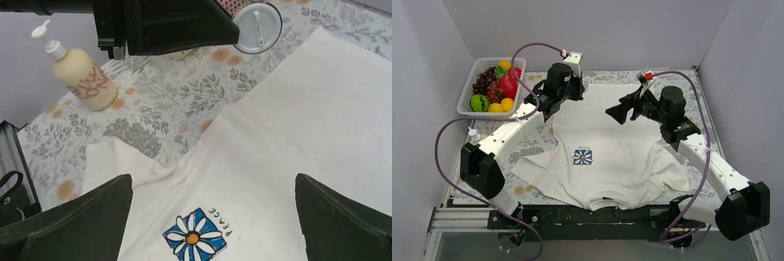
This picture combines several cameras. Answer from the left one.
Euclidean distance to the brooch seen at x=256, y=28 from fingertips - 14 centimeters.
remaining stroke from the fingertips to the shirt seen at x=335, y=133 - 21 centimeters.
